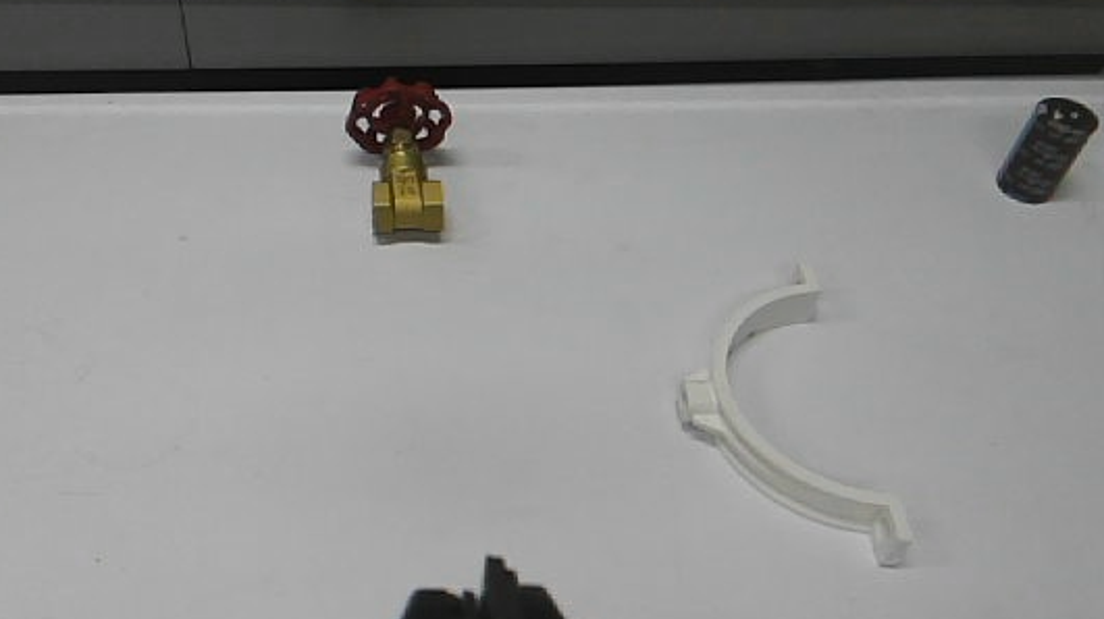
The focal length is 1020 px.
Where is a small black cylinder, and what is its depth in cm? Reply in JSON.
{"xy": [1059, 129], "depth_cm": 50.7}
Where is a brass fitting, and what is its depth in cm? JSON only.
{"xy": [406, 198], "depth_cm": 48.1}
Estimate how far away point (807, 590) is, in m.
0.387
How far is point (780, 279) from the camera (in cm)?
49.2
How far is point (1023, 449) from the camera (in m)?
0.434
